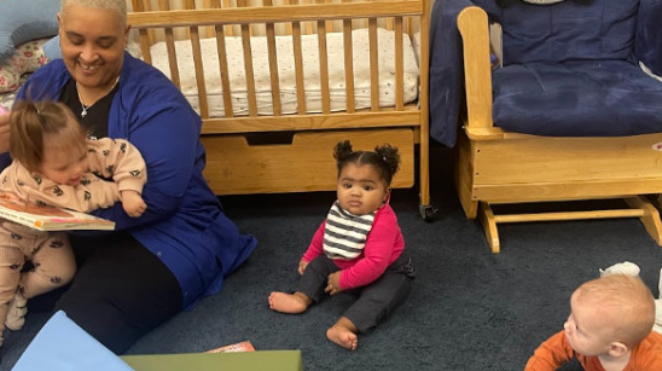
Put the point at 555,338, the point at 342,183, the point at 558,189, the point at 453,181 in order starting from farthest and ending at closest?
1. the point at 453,181
2. the point at 558,189
3. the point at 342,183
4. the point at 555,338

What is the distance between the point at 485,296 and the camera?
81.1 inches

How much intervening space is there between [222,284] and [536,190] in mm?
1012

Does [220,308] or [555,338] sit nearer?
[555,338]

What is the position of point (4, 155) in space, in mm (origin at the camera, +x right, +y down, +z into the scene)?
(-867, -80, 1925)

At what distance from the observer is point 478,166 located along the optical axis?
2.25 metres

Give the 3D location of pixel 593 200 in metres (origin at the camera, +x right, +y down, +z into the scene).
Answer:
(0.93, 0.05, 2.60)

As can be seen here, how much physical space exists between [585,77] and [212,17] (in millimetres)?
1199

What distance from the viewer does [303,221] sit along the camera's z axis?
255 centimetres

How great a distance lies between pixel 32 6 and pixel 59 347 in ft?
5.95

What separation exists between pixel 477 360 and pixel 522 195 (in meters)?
0.69

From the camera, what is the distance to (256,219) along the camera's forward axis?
2.58 meters

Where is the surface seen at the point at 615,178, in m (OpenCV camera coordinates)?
(0.88, -0.02, 2.27)

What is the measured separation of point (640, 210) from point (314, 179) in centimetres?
107

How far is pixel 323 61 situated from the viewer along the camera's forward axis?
2.31 metres

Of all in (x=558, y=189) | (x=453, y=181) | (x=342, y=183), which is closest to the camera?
(x=342, y=183)

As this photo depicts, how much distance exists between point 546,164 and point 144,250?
1224 millimetres

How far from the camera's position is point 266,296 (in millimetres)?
2095

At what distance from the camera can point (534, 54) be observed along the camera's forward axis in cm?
261

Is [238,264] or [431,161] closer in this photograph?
[238,264]

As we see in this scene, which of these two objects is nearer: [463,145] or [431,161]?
[463,145]

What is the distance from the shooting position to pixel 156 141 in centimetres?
184

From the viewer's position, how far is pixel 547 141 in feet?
7.29
